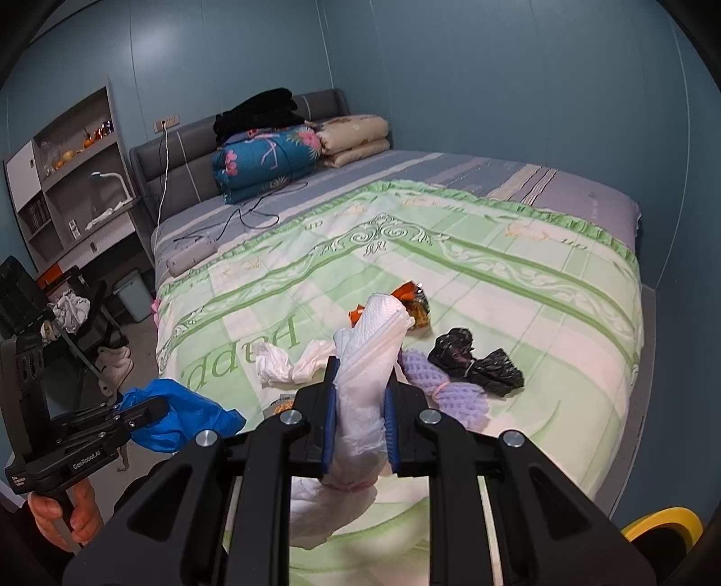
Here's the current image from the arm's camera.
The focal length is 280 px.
* **distance camera to the small bin at [133, 293] (meters):** 1.39
* **the spot at pixel [285, 60] camera range (meters):** 1.68
* **distance to the spot at pixel [480, 135] minus distance to the spot at pixel [559, 384] (meters):** 1.15
* **closer one (the spot at pixel [344, 168], the white paper wad at [370, 361]):** white paper wad at [370, 361]
* **the spot at pixel [495, 114] distance to camera (meters):** 1.25
* **distance from camera to the spot at pixel [545, 345] (meters):** 0.31
* **viewer distance to the spot at pixel [197, 407] (meters):** 0.17
